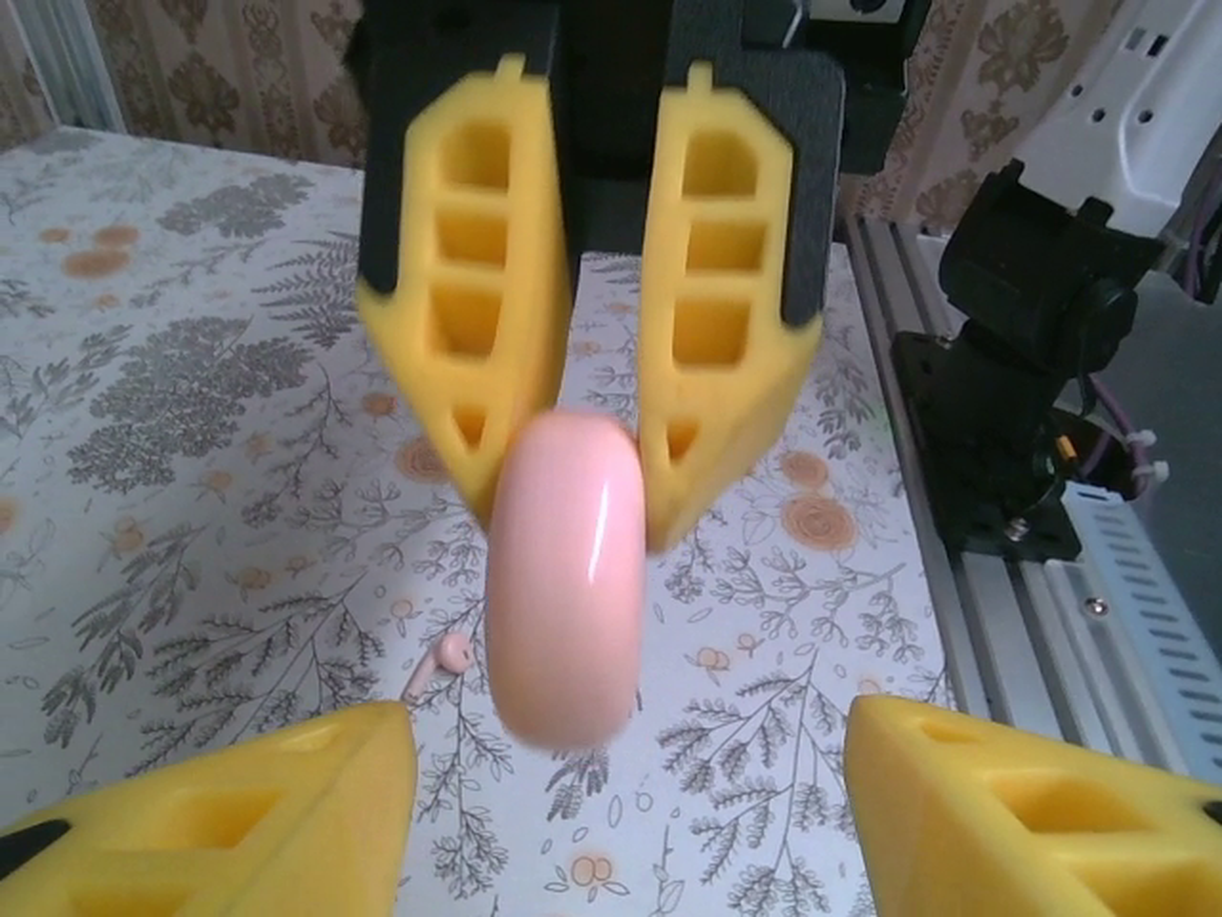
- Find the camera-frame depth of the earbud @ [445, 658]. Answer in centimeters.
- That's 29.4cm.
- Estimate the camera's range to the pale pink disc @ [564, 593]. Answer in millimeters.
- Approximately 87mm.
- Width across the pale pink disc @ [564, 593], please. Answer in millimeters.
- That'd be about 19mm.
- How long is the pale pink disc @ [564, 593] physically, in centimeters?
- I'd put the pale pink disc @ [564, 593] at 4.5cm.
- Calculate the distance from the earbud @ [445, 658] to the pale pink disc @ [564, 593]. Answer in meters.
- About 0.225m.
